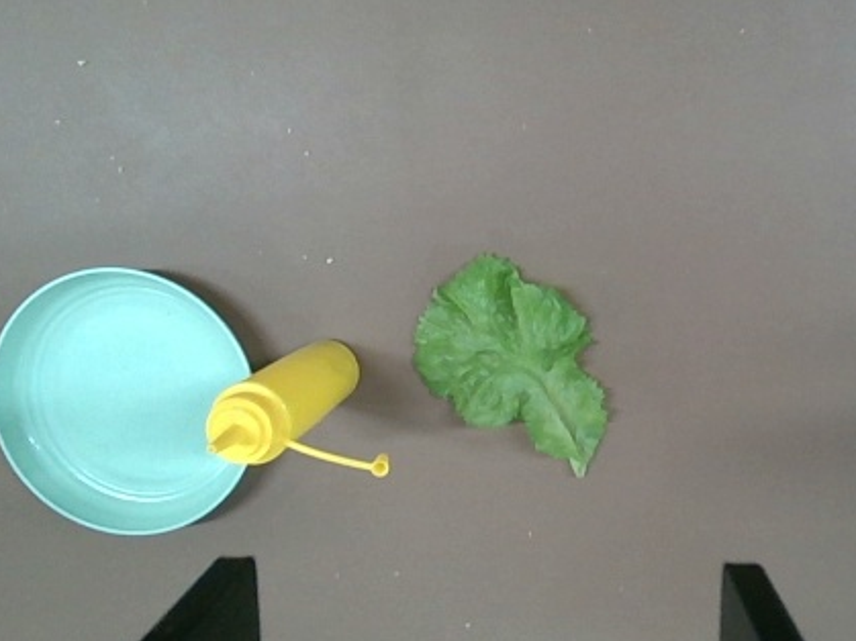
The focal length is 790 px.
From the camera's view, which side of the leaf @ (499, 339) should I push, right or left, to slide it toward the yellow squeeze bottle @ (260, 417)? right
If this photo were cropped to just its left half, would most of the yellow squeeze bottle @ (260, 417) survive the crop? yes
